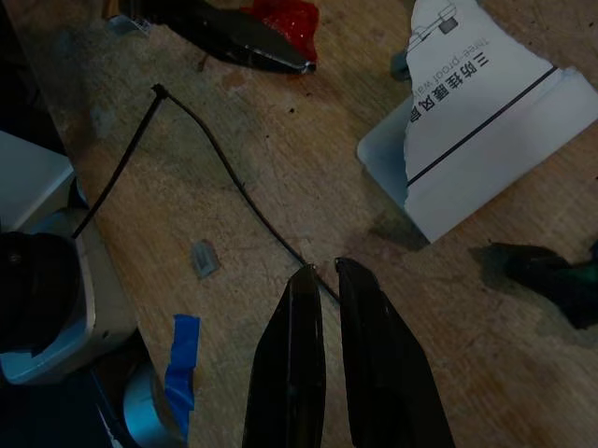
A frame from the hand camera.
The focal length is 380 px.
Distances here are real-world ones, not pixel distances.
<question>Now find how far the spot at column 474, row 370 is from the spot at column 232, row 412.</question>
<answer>The distance of the spot at column 232, row 412 from the spot at column 474, row 370 is about 11.7 cm.</answer>
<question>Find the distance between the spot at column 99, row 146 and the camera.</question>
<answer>From the viewpoint of this photo, the spot at column 99, row 146 is 27.8 cm away.</answer>
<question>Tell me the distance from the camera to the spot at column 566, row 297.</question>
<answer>The spot at column 566, row 297 appears at a camera distance of 13.9 cm.</answer>
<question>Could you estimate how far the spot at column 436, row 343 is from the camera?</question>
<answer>Relative to the camera, the spot at column 436, row 343 sits at a depth of 15.9 cm.</answer>
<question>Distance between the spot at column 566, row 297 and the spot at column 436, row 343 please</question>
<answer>In the real scene, the spot at column 566, row 297 and the spot at column 436, row 343 are separated by 5.1 cm, point to point.</answer>
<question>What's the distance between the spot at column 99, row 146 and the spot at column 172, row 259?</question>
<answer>The spot at column 99, row 146 and the spot at column 172, row 259 are 11.5 cm apart.</answer>
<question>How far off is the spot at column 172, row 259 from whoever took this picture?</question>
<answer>By my estimate, the spot at column 172, row 259 is 22.9 cm from the camera.</answer>
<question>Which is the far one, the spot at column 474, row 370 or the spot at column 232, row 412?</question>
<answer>Depth comparison of the spot at column 474, row 370 and the spot at column 232, row 412: the farther is the spot at column 232, row 412.</answer>
